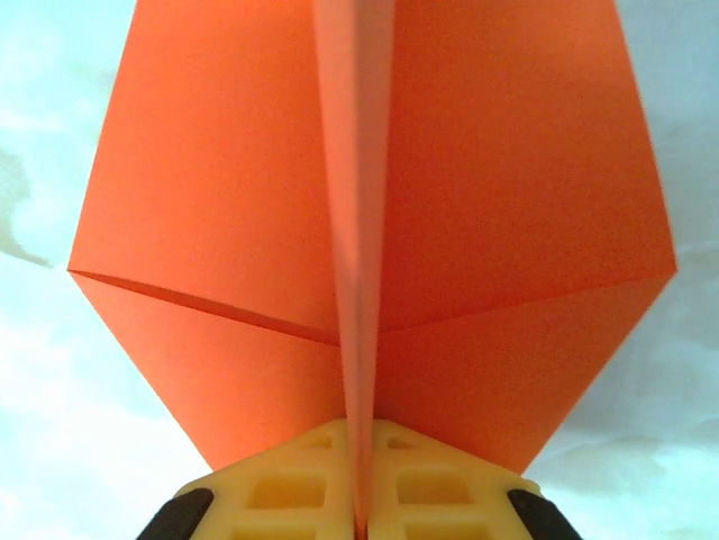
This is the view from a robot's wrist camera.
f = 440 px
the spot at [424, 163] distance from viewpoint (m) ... 0.066
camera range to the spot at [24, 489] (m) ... 0.113
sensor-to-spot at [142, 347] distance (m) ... 0.078
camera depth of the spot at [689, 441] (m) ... 0.090
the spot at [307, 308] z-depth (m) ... 0.070
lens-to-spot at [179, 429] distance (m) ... 0.104
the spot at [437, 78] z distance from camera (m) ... 0.065
